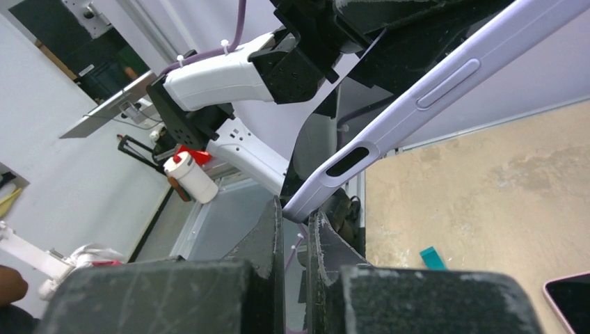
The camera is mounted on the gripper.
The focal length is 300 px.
Operator: Would you say the pink phone case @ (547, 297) is less than 0.77 meters from the gripper's fingertips?
[A] Yes
[B] No
Robot: A
